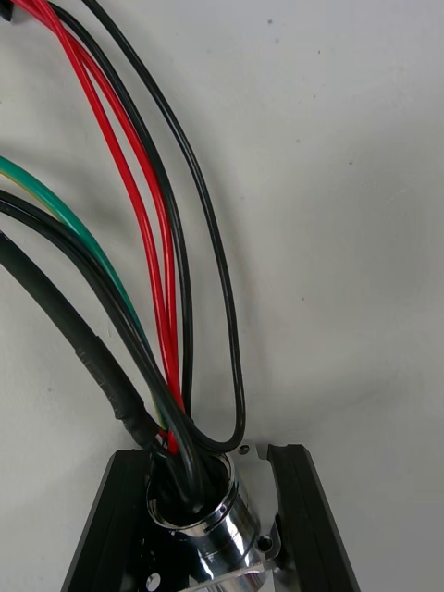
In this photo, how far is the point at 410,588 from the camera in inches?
4.13

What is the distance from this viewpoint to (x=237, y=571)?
78 mm

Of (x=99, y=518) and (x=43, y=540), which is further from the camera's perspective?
(x=43, y=540)

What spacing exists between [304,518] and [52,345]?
0.239 ft

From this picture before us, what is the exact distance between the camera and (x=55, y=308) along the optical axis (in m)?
0.07

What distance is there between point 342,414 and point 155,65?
0.10 m

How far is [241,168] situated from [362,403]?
6.9 cm

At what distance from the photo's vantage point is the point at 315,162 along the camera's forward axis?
0.09 m

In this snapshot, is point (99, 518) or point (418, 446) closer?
point (99, 518)

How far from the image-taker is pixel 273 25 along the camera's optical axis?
84 mm

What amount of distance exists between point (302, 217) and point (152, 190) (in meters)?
0.04

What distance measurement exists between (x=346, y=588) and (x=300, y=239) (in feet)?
0.24

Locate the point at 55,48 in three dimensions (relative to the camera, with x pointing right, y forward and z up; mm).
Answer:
(-39, 85, 58)

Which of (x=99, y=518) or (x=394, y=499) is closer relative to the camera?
(x=99, y=518)

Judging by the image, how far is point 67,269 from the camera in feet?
0.31

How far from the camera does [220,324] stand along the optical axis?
0.307 ft

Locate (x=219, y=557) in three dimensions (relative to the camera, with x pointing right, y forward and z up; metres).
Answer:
(0.000, 0.081, -0.059)

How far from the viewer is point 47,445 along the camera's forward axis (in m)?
0.10

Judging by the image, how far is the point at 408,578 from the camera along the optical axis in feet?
0.34

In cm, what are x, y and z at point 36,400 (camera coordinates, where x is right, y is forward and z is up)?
(-4.8, 9.5, -2.8)

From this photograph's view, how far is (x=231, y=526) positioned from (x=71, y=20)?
0.12 meters
